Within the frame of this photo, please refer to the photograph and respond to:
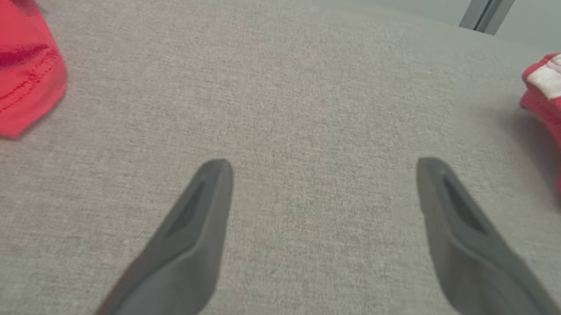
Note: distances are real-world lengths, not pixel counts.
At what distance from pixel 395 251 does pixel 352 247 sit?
0.019 m

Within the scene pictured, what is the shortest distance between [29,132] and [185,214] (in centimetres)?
13.6

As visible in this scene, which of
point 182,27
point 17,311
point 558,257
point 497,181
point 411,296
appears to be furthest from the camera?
point 182,27

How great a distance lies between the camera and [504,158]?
0.831 ft

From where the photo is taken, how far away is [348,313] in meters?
0.170

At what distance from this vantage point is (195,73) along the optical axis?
25.1 centimetres

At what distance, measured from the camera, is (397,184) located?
220 millimetres

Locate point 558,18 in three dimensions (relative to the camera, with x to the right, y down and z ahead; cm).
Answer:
(45.0, -22.6, 69.4)

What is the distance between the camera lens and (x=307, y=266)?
7.08 inches

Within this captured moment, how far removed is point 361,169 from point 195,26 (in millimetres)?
142

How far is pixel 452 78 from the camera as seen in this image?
0.312 metres

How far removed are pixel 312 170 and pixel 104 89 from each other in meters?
0.105

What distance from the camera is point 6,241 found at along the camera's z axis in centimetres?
16.6

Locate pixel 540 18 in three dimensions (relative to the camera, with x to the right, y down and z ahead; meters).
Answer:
(0.420, -0.225, 0.697)

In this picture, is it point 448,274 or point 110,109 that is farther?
point 110,109

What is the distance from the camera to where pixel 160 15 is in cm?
29.1

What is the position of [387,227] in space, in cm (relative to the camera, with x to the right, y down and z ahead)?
(4.7, 3.1, 20.0)

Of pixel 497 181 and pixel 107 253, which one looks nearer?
pixel 107 253

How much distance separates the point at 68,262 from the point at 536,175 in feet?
0.760

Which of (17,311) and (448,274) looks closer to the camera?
(448,274)

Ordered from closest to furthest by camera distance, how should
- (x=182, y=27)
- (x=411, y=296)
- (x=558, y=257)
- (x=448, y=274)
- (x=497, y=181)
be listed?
(x=448, y=274) < (x=411, y=296) < (x=558, y=257) < (x=497, y=181) < (x=182, y=27)

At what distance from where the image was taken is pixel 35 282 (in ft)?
0.520

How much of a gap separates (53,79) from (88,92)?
0.055 ft
